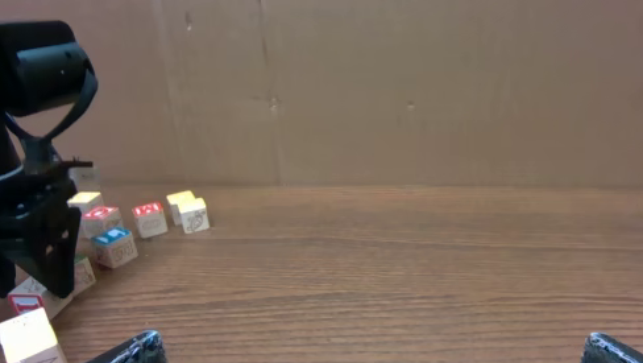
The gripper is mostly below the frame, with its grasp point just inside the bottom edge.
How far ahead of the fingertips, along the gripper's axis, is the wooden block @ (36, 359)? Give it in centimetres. 15.5
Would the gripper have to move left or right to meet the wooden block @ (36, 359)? left
